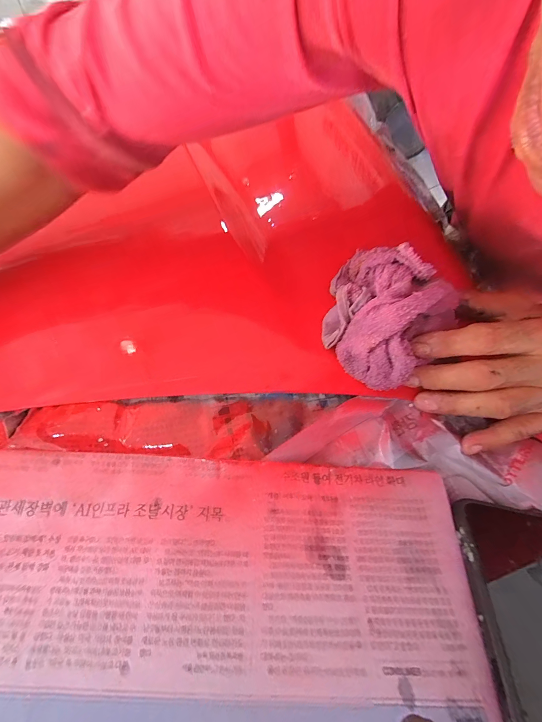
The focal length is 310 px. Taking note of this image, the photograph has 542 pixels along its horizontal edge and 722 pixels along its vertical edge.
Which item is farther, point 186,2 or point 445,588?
point 445,588

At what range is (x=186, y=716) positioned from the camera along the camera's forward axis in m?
0.158

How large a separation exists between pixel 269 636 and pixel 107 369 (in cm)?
22.5

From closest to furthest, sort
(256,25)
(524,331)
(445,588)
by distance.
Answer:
1. (256,25)
2. (445,588)
3. (524,331)

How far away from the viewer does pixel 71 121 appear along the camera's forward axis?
204 millimetres

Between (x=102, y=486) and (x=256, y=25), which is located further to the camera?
(x=102, y=486)

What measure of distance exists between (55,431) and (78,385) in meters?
0.042

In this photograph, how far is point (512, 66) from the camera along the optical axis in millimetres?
167

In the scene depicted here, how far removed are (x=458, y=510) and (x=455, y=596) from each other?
0.177 ft

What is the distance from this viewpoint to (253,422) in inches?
10.20

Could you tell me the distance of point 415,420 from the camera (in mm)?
262

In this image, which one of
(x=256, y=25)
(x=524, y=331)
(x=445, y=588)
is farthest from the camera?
(x=524, y=331)

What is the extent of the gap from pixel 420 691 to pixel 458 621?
0.043 m

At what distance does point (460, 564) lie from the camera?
0.672ft

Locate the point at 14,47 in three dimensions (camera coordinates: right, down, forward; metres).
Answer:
(-0.154, -0.189, 0.187)

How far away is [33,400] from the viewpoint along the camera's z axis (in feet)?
0.855

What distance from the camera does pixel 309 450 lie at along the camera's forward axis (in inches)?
9.82

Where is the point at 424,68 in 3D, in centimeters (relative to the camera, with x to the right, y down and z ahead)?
(8.4, -16.1, 17.1)

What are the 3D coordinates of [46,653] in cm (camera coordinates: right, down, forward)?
(-12.2, 15.9, 16.9)

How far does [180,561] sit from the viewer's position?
7.52 inches

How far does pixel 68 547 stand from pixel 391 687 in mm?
200

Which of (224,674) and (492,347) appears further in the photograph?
(492,347)

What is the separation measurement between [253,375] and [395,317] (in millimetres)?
124
